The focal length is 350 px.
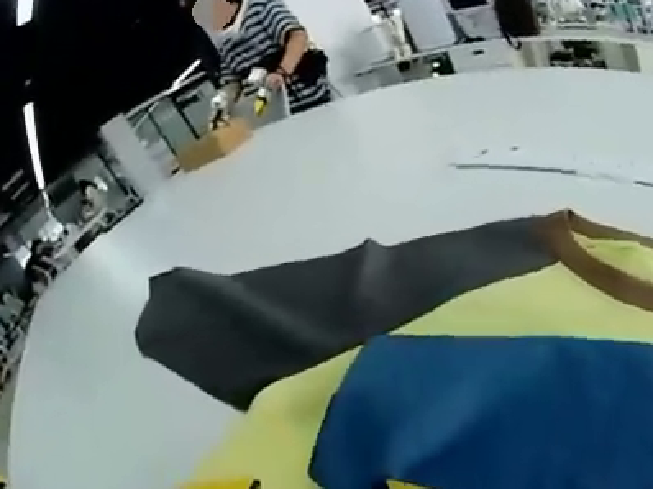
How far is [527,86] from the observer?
1.636 ft

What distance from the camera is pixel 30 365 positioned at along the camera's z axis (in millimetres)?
468

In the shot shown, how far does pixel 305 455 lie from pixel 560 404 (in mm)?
106

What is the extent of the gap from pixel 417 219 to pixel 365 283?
0.08 m

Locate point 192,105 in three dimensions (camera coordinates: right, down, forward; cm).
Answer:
(-198.9, -223.4, 481.3)

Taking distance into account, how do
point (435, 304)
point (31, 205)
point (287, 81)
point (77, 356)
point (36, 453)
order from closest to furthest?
point (435, 304) < point (36, 453) < point (77, 356) < point (287, 81) < point (31, 205)

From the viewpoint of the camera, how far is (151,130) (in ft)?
15.96

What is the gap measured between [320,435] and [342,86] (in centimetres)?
269.5

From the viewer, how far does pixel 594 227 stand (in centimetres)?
17.0

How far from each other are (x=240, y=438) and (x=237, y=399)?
0.03 meters

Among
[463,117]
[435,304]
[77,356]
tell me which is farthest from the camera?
[463,117]

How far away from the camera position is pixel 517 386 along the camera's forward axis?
0.11 meters

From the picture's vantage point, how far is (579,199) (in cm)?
20.7

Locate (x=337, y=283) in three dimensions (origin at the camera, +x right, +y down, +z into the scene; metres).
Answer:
(0.007, 0.026, 0.232)

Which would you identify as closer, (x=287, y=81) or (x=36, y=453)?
(x=36, y=453)

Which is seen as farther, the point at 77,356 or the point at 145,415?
the point at 77,356

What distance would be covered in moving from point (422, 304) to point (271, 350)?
9.2cm

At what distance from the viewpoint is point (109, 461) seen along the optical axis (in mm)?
174

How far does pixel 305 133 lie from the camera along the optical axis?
0.77 meters

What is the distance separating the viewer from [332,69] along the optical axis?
2.43 m

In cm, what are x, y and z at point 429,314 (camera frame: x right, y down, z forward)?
(5.4, 3.5, 17.3)

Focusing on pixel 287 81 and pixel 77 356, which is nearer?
pixel 77 356

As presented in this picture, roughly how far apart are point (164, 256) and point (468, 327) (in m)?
0.46
